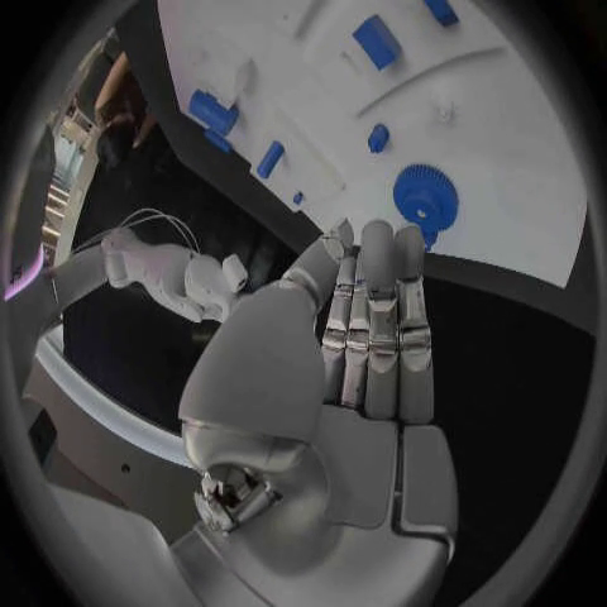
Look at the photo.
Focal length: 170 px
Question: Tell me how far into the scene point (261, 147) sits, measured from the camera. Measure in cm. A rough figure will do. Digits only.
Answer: 20

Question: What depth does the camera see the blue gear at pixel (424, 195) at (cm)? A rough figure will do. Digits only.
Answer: 11

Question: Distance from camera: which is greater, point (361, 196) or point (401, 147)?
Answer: point (361, 196)

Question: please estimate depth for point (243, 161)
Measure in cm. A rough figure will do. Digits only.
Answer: 28

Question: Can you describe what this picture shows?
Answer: A grey robotic hand reaches toward a white surface holding several blue parts, including a toothed gear, with another robot arm off to the left.

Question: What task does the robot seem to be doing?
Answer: Handling or assembling parts

